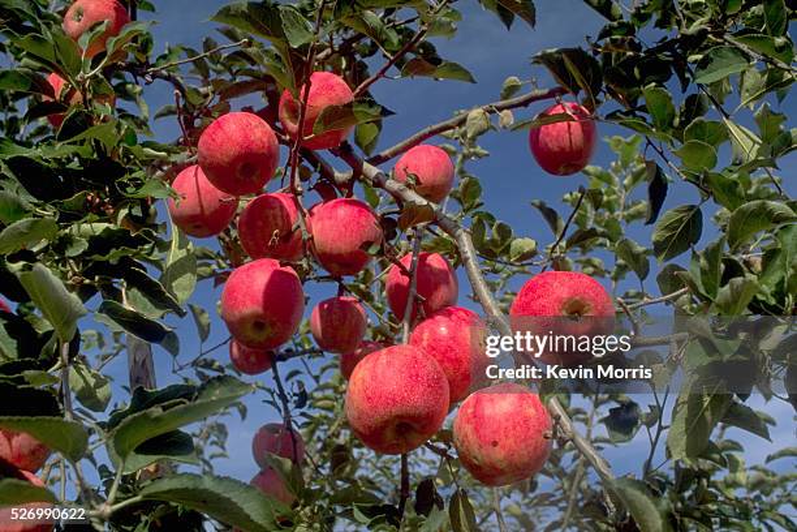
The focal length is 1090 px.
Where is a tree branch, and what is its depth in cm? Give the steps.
Location: (461, 121)
Edge pixels: (367, 161), (560, 88)
Span in pixels = √((560 − 367)² + (161 − 88)²) = 206 px
Actual span ≈ 18.3 cm
Depth = focal length × actual span / span in pixels = 1090 × 18.3 / 206 = 96.8 cm
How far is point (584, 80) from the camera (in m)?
0.828
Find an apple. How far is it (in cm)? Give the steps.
Location: (396, 399)
Edge pixels: (371, 447), (422, 350)
Span in pixels = √((422 − 371)² + (447 − 350)²) = 110 px
Actual span ≈ 7.9 cm
Depth = focal length × actual span / span in pixels = 1090 × 7.9 / 110 = 78.3 cm
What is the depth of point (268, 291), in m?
0.878
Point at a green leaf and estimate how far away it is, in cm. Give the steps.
Location: (176, 415)
Edge pixels: (111, 443), (249, 385)
Span in pixels = √((249 − 111)² + (443 − 385)²) = 150 px
Actual span ≈ 8.5 cm
Depth = focal length × actual span / span in pixels = 1090 × 8.5 / 150 = 61.8 cm
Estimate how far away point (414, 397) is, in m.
0.768
